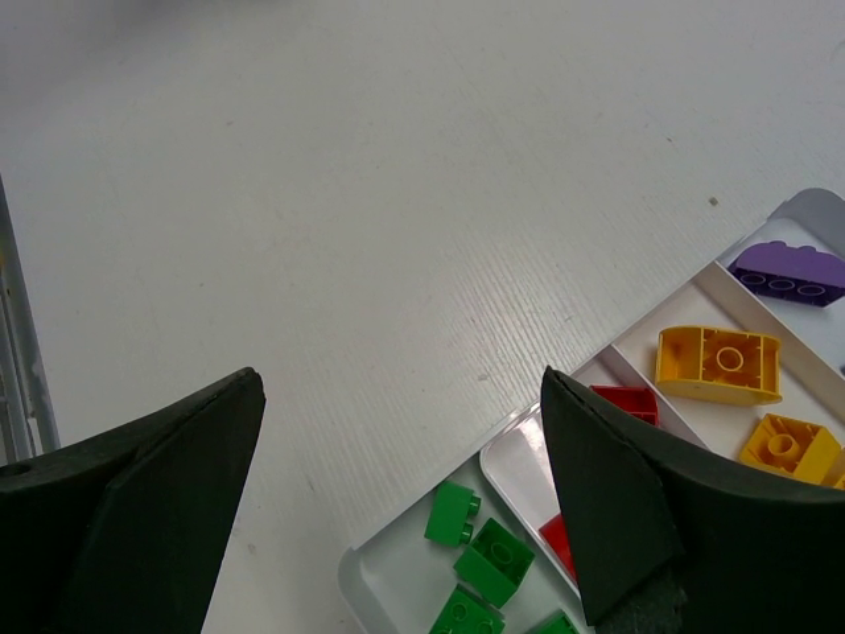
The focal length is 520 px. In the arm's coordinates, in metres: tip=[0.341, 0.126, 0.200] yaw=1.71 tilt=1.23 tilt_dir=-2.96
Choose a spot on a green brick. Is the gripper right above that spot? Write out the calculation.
Green brick: at (465, 614)
Spot straight below the gripper: (449, 451)
Error right in the picture ≈ 0.010 m
Error up in the picture ≈ -0.088 m
Picture right, in the arm's axes = (cos(yaw), sin(yaw)) = (cos(1.71), sin(1.71)) = (-0.139, 0.990)
Picture up, in the arm's axes = (-sin(yaw), cos(yaw)) = (-0.990, -0.139)
Move = error right × picture right + error up × picture up = 0.010 × (-0.139, 0.990) + (-0.088) × (-0.990, -0.139) = (0.086, 0.022) m
New position = tip + move = (0.341, 0.126) + (0.086, 0.022) = (0.427, 0.148) m
Distance to move = √(0.086² + 0.022²) = 0.089 m
Lined up (within 0.02 m)? 0.089 ≥ 0.02, so no
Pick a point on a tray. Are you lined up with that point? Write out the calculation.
Tray: at (398, 577)
Spot straight below the gripper: (449, 451)
Error right in the picture ≈ -0.030 m
Error up in the picture ≈ -0.072 m
Picture right, in the arm's axes = (cos(yaw), sin(yaw)) = (cos(1.71), sin(1.71)) = (-0.139, 0.990)
Picture up, in the arm's axes = (-sin(yaw), cos(yaw)) = (-0.990, -0.139)
Move = error right × picture right + error up × picture up = -0.030 × (-0.139, 0.990) + (-0.072) × (-0.990, -0.139) = (0.075, -0.020) m
New position = tip + move = (0.341, 0.126) + (0.075, -0.020) = (0.416, 0.106) m
Distance to move = √(0.075² + (-0.020)²) = 0.078 m
Lined up (within 0.02 m)? 0.078 ≥ 0.02, so no
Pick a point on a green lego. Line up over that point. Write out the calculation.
Green lego: at (494, 564)
Spot straight below the gripper: (449, 451)
Error right in the picture ≈ 0.026 m
Error up in the picture ≈ -0.062 m
Picture right, in the arm's axes = (cos(yaw), sin(yaw)) = (cos(1.71), sin(1.71)) = (-0.139, 0.990)
Picture up, in the arm's axes = (-sin(yaw), cos(yaw)) = (-0.990, -0.139)
Move = error right × picture right + error up × picture up = 0.026 × (-0.139, 0.990) + (-0.062) × (-0.990, -0.139) = (0.058, 0.034) m
New position = tip + move = (0.341, 0.126) + (0.058, 0.034) = (0.399, 0.160) m
Distance to move = √(0.058² + 0.034²) = 0.067 m
Lined up before the move (within 0.02 m)? 0.067 ≥ 0.02, so no
